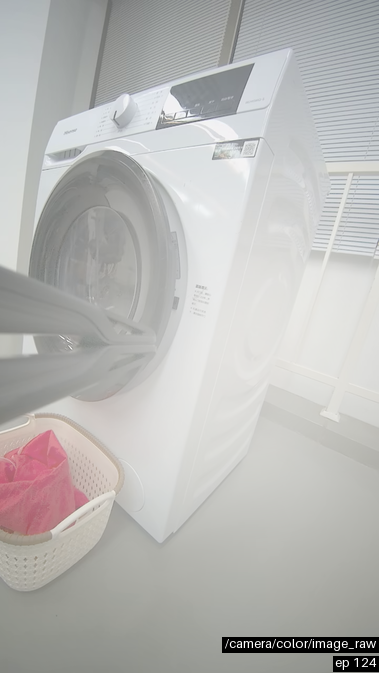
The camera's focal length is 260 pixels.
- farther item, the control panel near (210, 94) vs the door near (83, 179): the door
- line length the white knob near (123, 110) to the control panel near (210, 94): 17.2 cm
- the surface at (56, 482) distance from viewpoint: 37.9 cm
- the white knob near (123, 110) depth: 44.5 cm
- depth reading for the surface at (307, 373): 104.8 cm
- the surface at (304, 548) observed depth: 51.8 cm
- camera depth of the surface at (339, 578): 46.3 cm
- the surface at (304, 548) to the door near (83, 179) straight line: 85.5 cm
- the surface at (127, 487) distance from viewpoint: 48.4 cm
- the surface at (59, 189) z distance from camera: 52.4 cm
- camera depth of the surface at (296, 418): 101.7 cm
